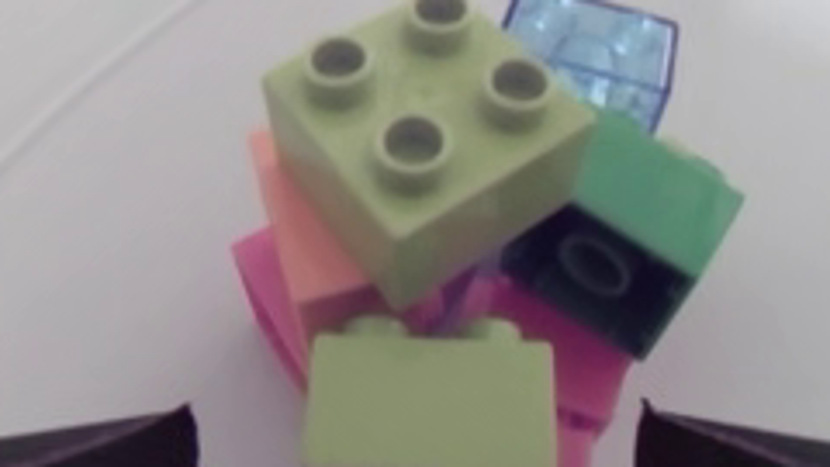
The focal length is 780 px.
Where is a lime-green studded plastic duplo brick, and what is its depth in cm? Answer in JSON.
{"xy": [427, 122], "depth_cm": 9.0}
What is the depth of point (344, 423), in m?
0.092
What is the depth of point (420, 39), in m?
0.098
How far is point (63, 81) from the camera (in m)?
0.209
